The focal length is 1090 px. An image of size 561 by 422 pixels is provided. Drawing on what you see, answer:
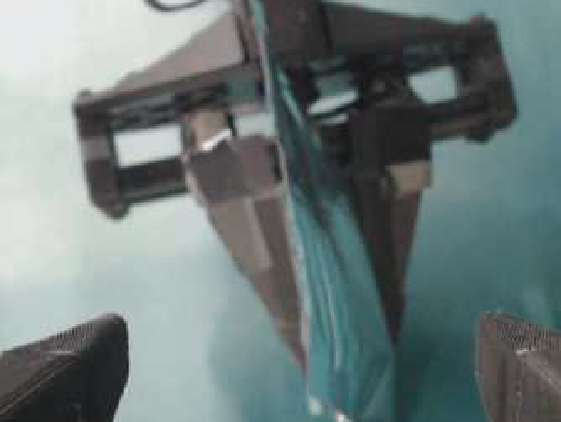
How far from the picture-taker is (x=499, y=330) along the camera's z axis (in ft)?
0.448

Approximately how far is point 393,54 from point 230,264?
0.125m

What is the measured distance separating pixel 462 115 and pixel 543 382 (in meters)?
0.278

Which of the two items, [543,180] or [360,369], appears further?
[543,180]

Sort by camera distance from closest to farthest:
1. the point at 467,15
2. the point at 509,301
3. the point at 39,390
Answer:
the point at 39,390, the point at 509,301, the point at 467,15

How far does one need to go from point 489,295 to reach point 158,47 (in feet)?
0.647

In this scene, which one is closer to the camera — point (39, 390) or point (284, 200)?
point (39, 390)

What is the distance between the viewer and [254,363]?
1.400ft

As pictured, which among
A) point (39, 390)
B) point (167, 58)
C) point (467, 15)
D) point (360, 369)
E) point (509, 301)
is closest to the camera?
point (39, 390)

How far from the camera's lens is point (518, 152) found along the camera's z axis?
465 mm

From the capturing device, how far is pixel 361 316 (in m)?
0.308

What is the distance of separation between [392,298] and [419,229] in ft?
0.286

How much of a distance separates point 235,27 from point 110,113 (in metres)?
0.050

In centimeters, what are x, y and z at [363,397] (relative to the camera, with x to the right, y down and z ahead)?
(2.5, 5.5, 31.9)

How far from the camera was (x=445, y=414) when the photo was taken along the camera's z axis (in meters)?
0.407

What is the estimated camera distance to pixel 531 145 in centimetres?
46.6

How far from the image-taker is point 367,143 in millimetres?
362

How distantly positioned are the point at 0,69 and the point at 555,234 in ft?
0.877

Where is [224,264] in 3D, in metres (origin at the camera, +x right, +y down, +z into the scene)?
(-0.023, 0.022, 0.453)

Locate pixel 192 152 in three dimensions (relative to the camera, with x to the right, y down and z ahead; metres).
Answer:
(-0.029, -0.019, 0.365)

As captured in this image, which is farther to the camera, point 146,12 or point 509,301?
point 146,12

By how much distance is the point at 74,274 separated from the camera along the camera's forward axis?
18.08 inches

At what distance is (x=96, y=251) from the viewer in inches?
18.26
